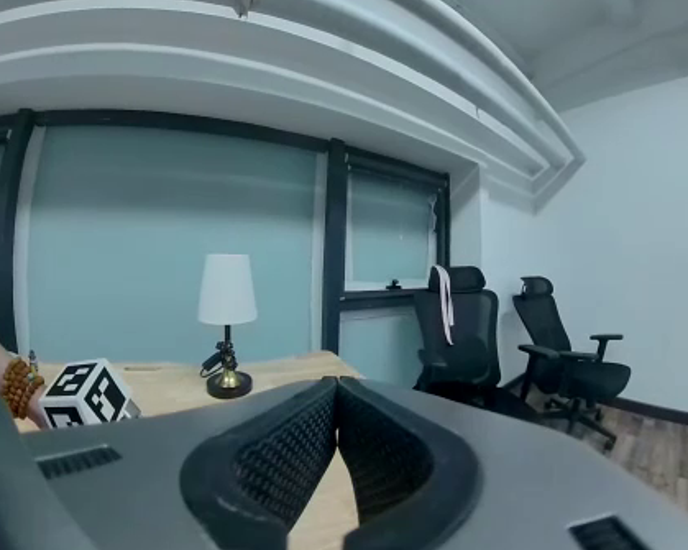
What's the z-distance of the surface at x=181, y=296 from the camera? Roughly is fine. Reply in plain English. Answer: Roughly 104cm from the viewpoint.
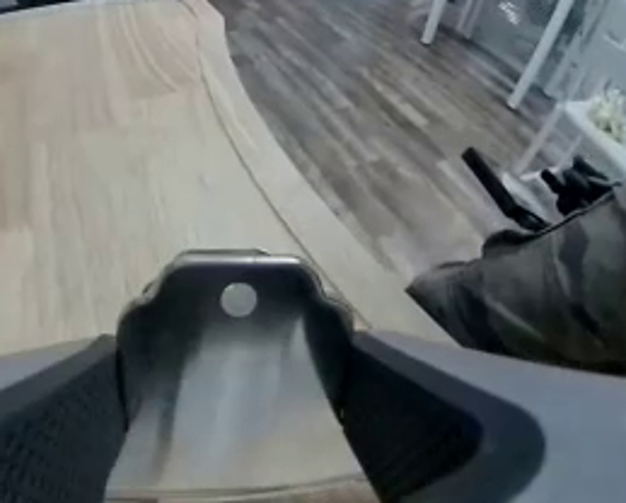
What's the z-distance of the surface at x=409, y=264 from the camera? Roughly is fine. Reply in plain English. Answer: Roughly 120cm from the viewpoint.
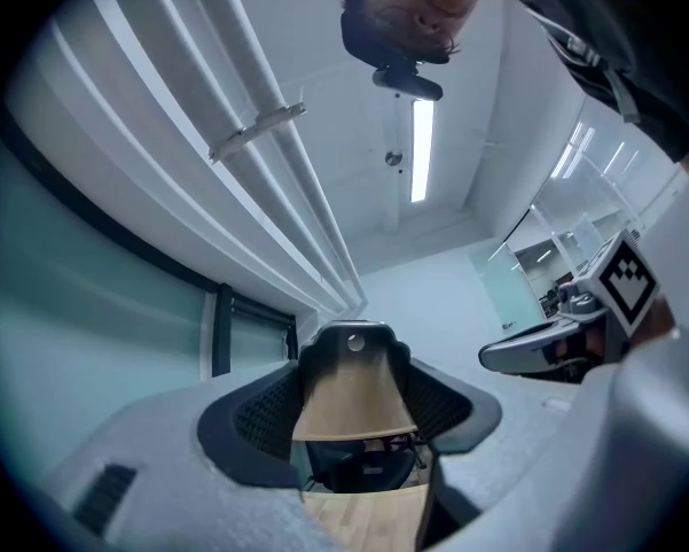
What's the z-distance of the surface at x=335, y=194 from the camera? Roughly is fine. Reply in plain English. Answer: Roughly 231cm from the viewpoint.
